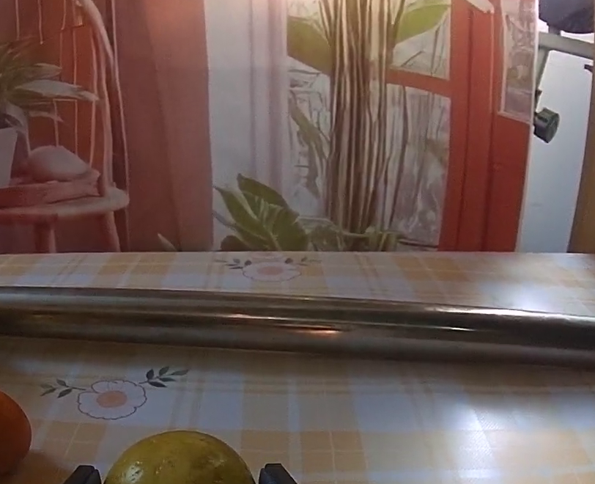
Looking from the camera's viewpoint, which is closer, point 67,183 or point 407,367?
point 407,367

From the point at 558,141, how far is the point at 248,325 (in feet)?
2.465

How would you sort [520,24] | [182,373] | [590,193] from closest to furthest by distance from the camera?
[182,373] → [590,193] → [520,24]

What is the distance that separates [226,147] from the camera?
25.97 inches

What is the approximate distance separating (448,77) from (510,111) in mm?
84

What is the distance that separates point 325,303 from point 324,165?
40.8 centimetres

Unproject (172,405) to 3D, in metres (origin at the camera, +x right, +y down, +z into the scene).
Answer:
(-0.054, 0.071, 0.227)

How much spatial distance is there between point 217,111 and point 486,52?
331mm

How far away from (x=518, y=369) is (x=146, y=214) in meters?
0.540

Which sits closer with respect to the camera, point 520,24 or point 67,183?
point 520,24

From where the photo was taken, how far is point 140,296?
264 mm

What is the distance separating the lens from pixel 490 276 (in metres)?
0.392

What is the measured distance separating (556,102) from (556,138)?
0.190 ft

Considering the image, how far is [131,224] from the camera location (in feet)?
2.294

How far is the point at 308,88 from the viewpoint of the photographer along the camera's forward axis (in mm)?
626

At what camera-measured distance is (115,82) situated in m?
0.633

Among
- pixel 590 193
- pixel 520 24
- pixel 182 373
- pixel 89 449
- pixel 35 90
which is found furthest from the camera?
pixel 35 90

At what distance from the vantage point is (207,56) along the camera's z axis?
620mm

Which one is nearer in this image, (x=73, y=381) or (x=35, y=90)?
(x=73, y=381)

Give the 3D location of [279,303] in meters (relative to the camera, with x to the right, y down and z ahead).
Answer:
(-0.009, 0.030, 0.266)

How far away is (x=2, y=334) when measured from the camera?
26.3 cm

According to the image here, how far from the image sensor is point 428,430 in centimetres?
21.9

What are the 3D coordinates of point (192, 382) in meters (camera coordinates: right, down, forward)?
(-0.048, 0.064, 0.244)
